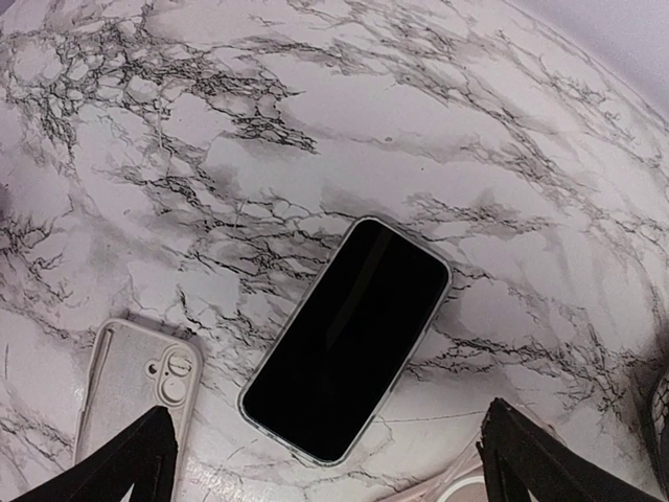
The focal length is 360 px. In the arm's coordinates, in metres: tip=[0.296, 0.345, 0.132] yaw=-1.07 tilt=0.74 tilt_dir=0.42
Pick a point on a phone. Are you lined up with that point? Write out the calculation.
Phone: pixel (342, 350)
Going straight down, the gripper lands at: (315, 391)
Error right in the image ≈ 0.017 m
Error up in the image ≈ 0.024 m
Image right, in the arm's axes = (cos(yaw), sin(yaw)) = (cos(-1.07), sin(-1.07)) = (0.480, -0.877)
Image up, in the arm's axes = (-sin(yaw), cos(yaw)) = (0.877, 0.480)
Move = error right · image right + error up · image up = 0.017 · (0.480, -0.877) + 0.024 · (0.877, 0.480) = (0.029, -0.003) m
New position = tip + move = (0.296, 0.345) + (0.029, -0.003) = (0.325, 0.342) m
Distance to move = √(0.029² + (-0.003)²) = 0.029 m
Lined up (within 0.02 m)? 0.029 ≥ 0.02, so no
